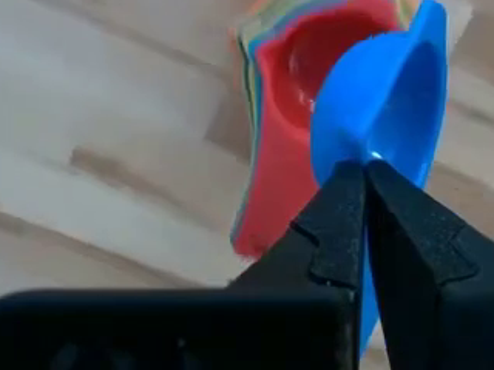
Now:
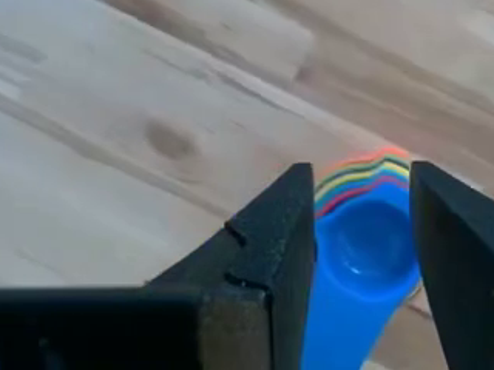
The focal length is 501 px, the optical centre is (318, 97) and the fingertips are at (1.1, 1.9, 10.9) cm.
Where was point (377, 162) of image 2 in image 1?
out of view
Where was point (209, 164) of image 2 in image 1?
out of view
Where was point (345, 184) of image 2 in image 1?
[310, 1]
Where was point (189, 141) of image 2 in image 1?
out of view
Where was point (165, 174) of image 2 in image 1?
out of view
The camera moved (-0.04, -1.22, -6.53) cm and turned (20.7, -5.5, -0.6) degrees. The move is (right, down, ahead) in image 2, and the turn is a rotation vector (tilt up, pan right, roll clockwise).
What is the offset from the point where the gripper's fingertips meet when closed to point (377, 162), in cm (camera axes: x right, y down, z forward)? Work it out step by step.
Same point in image 1: out of view, so can't triangulate
Depth ≈ 27.2 cm
Right of the camera = (x - centre x) × depth / focal length = (377 - 318) × 27.2 / 501 = 3.2 cm
Down from the camera = (y - centre y) × depth / focal length = (162 - 97) × 27.2 / 501 = 3.5 cm
Offset = (right, down, depth) - fingertips = (3.2, 3.5, 27.2) - (1.1, 1.9, 10.9) = (2.1, 1.6, 16.3) cm
Is that point where the fingertips would close? no
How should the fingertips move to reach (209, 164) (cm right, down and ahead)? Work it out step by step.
Same point in image 1: out of view, so can't triangulate
Depth ≈ 33.6 cm
Right of the camera = (x - centre x) × depth / focal length = (209 - 318) × 33.6 / 501 = -7.3 cm
Down from the camera = (y - centre y) × depth / focal length = (164 - 97) × 33.6 / 501 = 4.5 cm
Offset = (right, down, depth) - fingertips = (-7.3, 4.5, 33.6) - (1.1, 1.9, 10.9) = (-8.4, 2.6, 22.7) cm
Is that point where the fingertips would close? no
